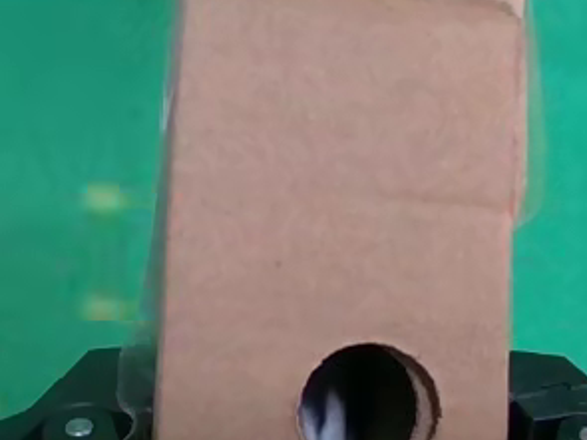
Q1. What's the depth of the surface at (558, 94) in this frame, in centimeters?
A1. 51.9 cm

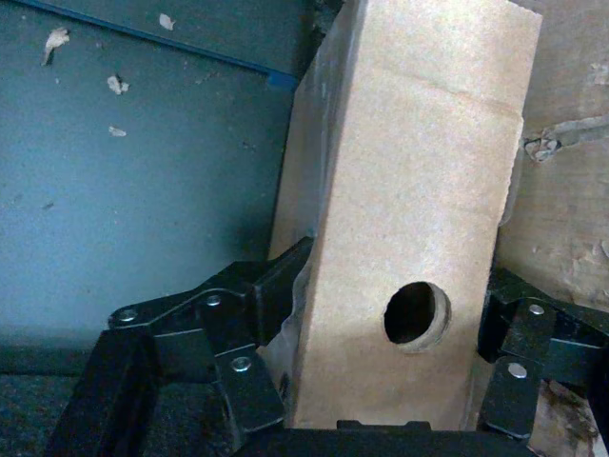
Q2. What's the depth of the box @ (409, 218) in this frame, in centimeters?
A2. 11.2 cm

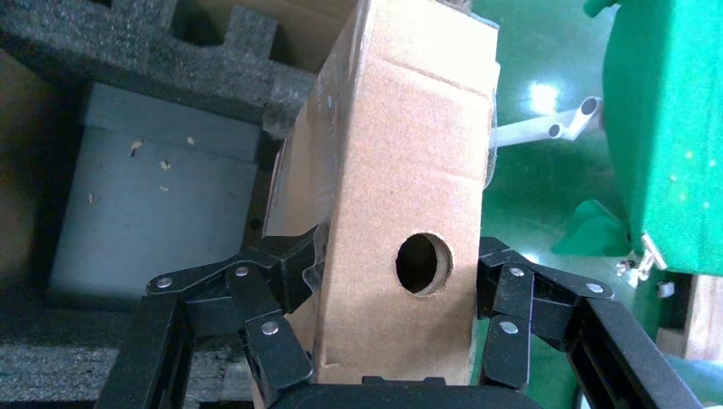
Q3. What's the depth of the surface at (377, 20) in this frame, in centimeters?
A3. 11.6 cm

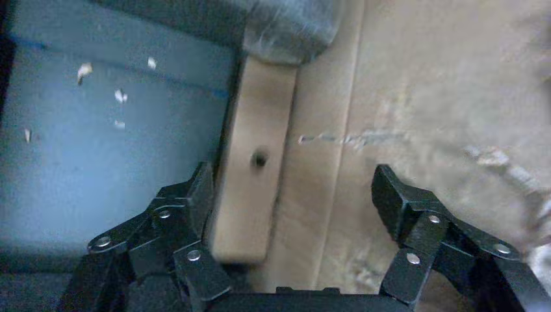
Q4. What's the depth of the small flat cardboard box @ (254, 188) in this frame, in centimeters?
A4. 27.0 cm

